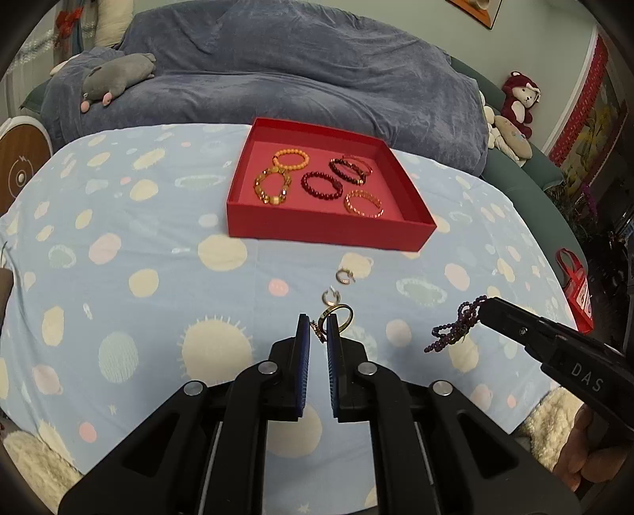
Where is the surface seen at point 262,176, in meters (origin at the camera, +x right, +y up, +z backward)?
(-0.077, 0.114, -0.325)

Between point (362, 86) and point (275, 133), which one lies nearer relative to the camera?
point (275, 133)

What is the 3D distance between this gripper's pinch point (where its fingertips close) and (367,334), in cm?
11.0

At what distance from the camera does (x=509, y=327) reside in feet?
0.369

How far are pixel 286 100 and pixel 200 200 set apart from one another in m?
0.698

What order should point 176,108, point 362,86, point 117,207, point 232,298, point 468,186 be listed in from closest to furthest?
point 232,298
point 117,207
point 468,186
point 176,108
point 362,86

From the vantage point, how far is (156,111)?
2.086 ft

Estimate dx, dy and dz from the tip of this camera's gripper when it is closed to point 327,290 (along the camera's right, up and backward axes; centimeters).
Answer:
(1.1, 0.2, -11.2)

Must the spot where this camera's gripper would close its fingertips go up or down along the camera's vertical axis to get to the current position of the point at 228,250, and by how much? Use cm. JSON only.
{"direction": "up", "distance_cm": 4.2}

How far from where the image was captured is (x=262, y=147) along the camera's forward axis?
0.386 meters

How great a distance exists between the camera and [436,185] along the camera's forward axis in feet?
1.497

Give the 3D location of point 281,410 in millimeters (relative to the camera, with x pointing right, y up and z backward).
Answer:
(-11, -49, -67)

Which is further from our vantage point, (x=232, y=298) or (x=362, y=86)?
(x=362, y=86)

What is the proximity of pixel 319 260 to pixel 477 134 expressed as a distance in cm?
136.2

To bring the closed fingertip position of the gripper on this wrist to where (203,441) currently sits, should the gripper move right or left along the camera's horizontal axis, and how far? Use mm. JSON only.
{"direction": "left", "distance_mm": 34}

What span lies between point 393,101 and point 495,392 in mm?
1261

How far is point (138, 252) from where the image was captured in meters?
0.213

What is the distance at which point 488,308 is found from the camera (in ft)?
0.431

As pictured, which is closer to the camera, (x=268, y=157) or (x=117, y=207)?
(x=117, y=207)

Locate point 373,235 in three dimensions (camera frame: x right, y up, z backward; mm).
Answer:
(63, 25, -273)

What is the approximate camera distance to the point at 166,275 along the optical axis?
8.19 inches

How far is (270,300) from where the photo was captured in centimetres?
22.2

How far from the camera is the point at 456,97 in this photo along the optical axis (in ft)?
3.294

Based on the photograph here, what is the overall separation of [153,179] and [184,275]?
18.4cm

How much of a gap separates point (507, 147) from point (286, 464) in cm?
205.7

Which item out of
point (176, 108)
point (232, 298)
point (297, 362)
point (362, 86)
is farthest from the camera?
point (362, 86)

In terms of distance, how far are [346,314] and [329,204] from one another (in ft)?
0.526
